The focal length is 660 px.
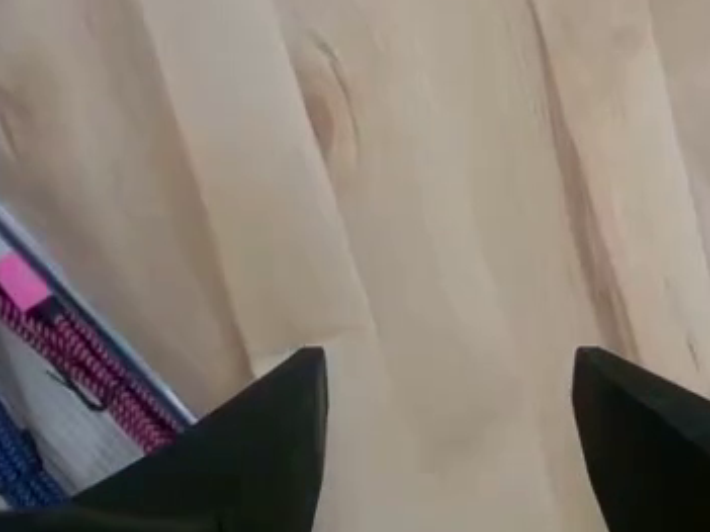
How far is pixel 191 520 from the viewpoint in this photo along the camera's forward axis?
0.181ft

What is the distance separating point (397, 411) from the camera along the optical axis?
0.785 feet

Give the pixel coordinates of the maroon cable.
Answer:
[29, 304]

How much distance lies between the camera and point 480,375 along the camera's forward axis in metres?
0.244

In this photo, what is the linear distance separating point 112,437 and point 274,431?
0.166 m

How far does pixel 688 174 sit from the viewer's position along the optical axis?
10.03 inches

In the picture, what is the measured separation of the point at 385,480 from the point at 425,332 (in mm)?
56

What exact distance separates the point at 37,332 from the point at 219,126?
8.5cm

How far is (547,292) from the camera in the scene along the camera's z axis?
247mm

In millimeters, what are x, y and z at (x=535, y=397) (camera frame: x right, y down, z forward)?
(70, 51, 249)

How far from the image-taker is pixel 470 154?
0.237 meters

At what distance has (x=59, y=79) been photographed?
0.687 feet

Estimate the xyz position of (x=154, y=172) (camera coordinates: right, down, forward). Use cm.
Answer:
(-6.5, -3.0, 21.7)

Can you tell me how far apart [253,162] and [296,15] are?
0.052 metres

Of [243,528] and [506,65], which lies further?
[506,65]

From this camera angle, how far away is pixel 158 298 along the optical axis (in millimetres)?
220

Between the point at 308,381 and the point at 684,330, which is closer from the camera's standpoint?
the point at 308,381

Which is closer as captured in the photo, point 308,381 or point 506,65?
point 308,381
